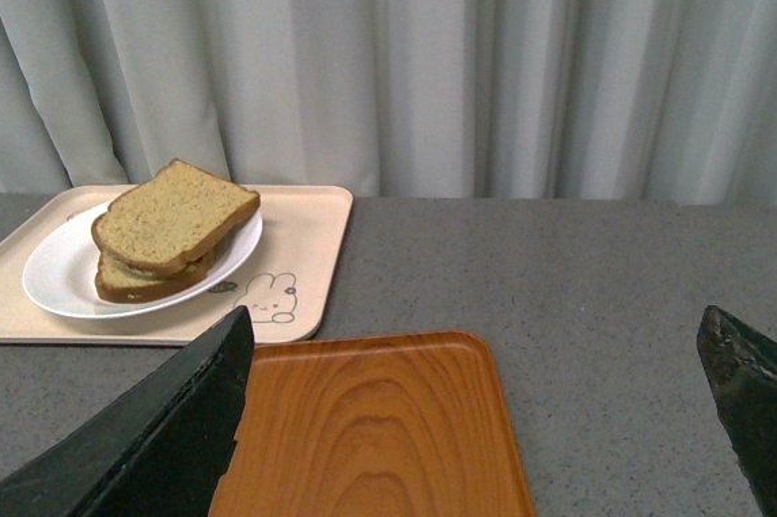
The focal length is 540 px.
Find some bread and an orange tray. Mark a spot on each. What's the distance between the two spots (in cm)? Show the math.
Bread: pixel (170, 219), depth ~ 52.3 cm
Orange tray: pixel (382, 425), depth ~ 40.5 cm
Gap in the image plane ~ 26.1 cm
Depth gap = 52.3 - 40.5 = 11.8 cm
Straight-line distance = sqrt(gap in the image plane**2 + depth gap**2) = sqrt(26.1**2 + 11.8**2) = 28.6 cm
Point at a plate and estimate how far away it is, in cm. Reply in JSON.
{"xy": [59, 273], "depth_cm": 55.5}
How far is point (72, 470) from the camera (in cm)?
6.2
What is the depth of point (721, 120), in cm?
63.8
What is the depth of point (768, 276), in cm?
55.4
